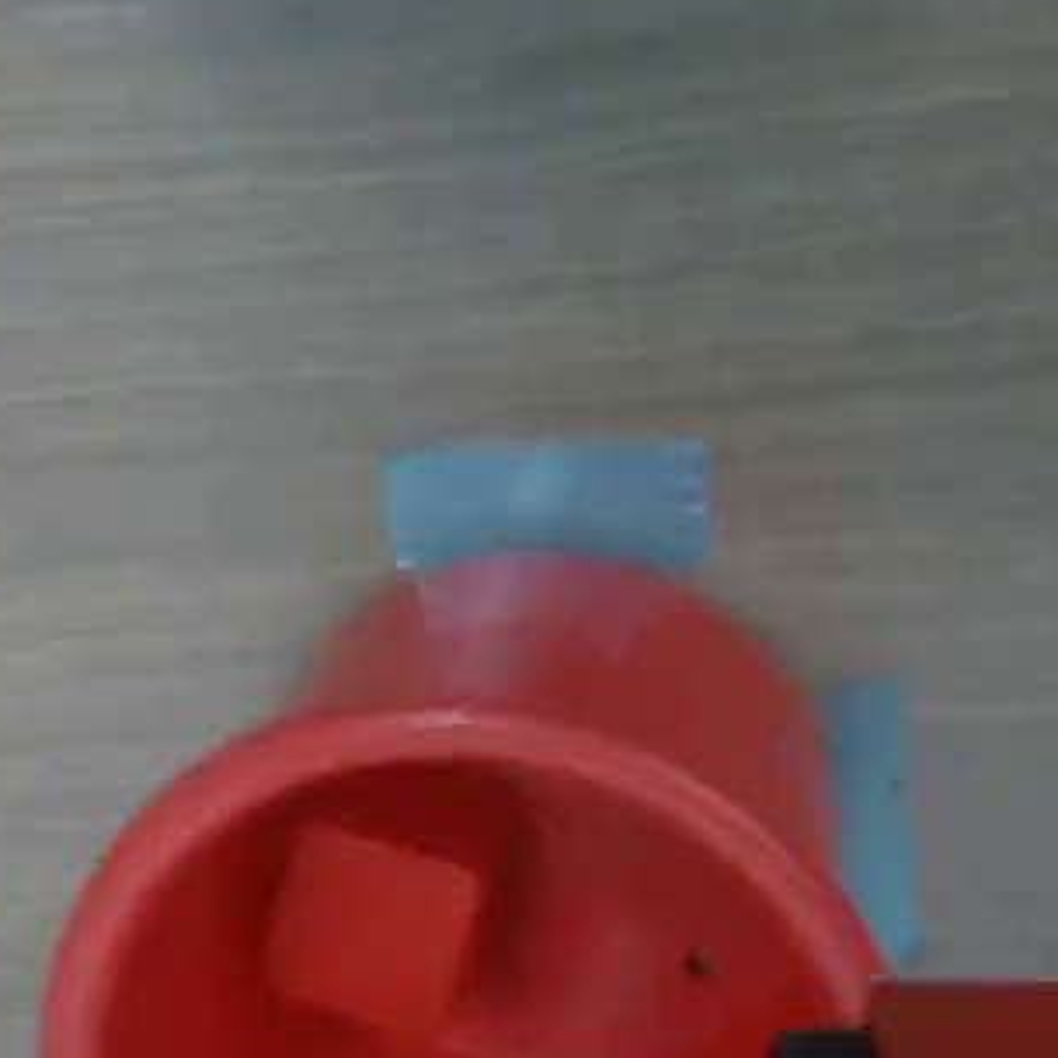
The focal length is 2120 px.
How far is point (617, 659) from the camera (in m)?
0.251
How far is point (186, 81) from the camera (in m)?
0.277
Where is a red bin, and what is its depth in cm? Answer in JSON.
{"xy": [447, 965], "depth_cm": 27.3}
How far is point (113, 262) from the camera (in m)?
0.285
